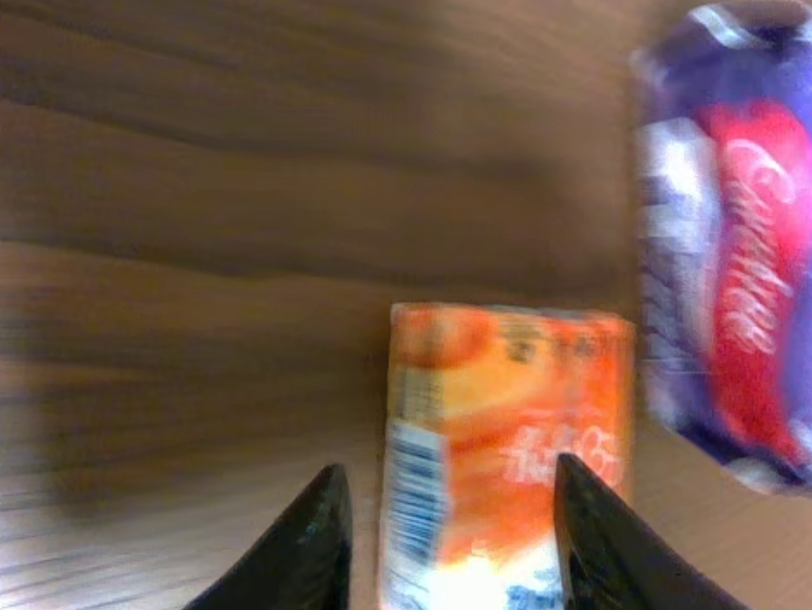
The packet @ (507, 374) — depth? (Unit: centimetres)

Maybe 10.9 cm.

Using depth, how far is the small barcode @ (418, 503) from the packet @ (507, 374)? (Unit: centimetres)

Roughly 3.0 cm.

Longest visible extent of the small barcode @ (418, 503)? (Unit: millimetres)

Probably 26 mm.

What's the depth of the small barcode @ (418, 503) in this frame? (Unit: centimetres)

Around 10.9 cm.

